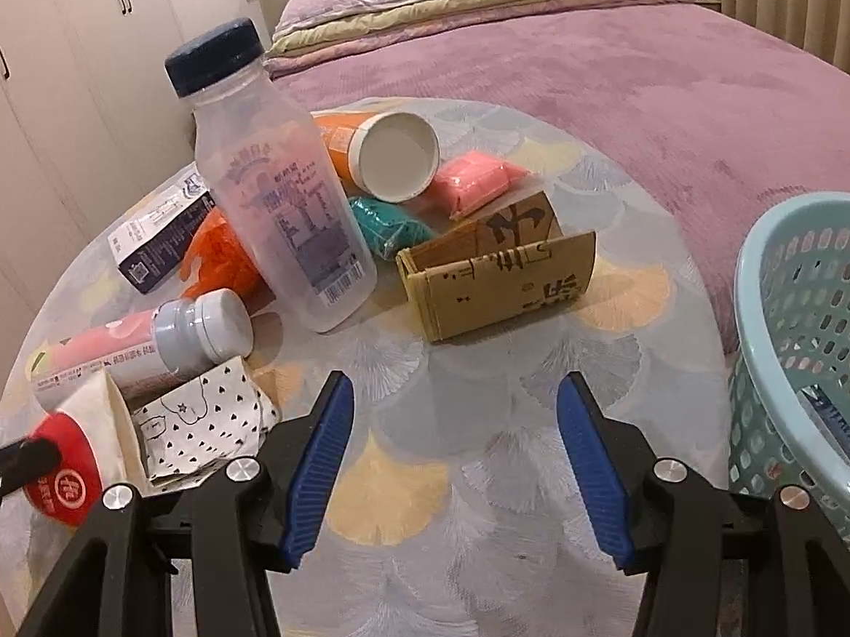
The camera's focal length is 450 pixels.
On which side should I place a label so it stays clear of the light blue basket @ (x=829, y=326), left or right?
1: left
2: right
1
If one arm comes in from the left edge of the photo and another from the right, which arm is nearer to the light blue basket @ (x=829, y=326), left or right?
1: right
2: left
1
